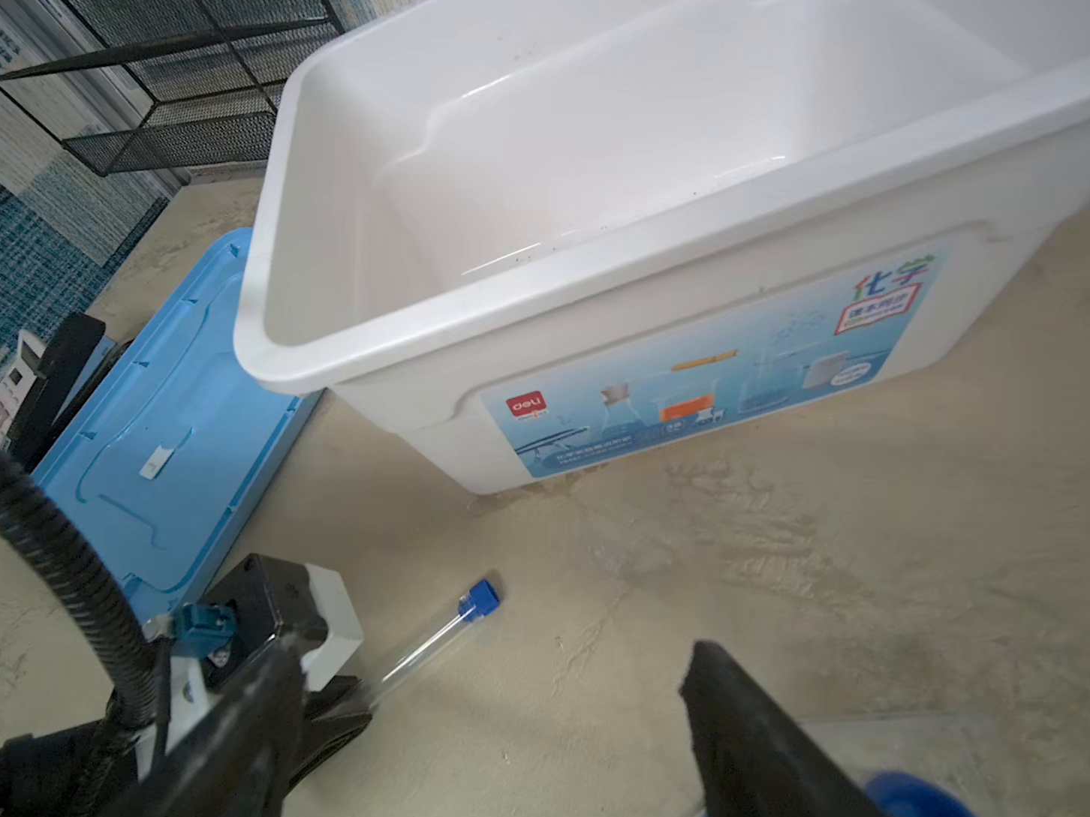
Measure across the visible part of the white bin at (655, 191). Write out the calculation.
Real size ≈ 30.3 cm
Edge pixels: (257, 219), (1063, 219)
Apparent size = 1063 − 257 = 806 px
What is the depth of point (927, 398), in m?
0.262
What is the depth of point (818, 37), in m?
0.298
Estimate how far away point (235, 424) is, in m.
0.410
